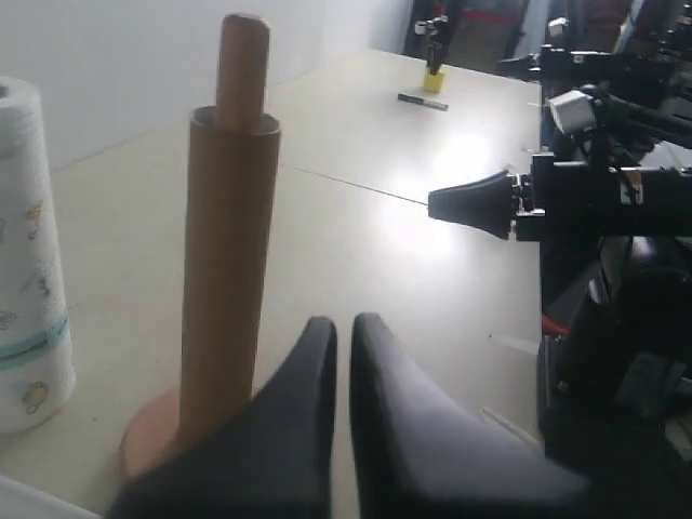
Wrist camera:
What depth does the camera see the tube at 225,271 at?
The tube at 225,271 lies at roughly 30.2 cm from the camera.
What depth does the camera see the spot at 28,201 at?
The spot at 28,201 lies at roughly 35.0 cm from the camera.
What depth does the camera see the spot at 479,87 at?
The spot at 479,87 lies at roughly 170.5 cm from the camera.
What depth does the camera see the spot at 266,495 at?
The spot at 266,495 lies at roughly 5.1 cm from the camera.
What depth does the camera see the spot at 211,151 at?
The spot at 211,151 lies at roughly 27.6 cm from the camera.
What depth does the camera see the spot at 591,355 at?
The spot at 591,355 lies at roughly 47.5 cm from the camera.
